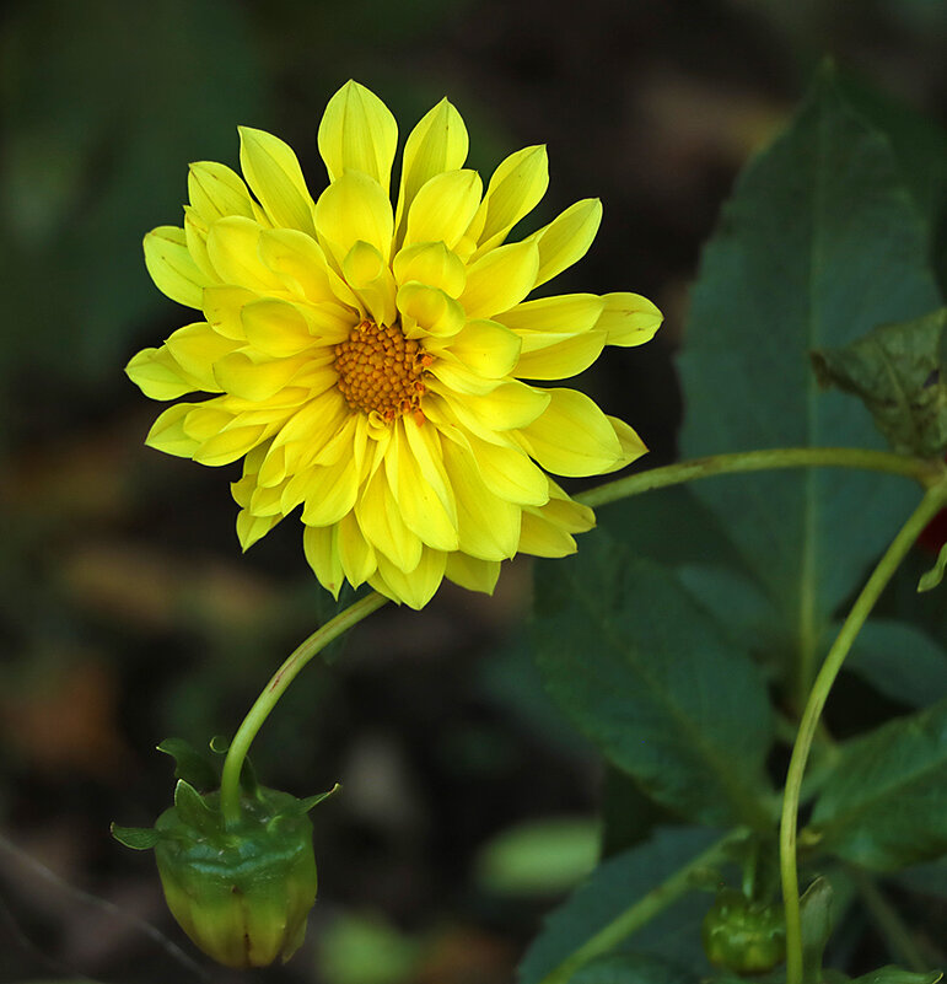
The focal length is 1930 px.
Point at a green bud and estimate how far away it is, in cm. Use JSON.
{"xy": [235, 871], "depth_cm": 30.5}
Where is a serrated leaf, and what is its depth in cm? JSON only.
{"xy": [759, 338], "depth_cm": 40.4}
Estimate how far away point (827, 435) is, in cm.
40.6
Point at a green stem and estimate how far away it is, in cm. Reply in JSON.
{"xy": [763, 466], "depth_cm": 33.8}
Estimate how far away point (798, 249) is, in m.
0.40
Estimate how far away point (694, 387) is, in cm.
40.4
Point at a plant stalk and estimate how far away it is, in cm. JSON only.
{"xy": [276, 694], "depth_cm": 30.7}
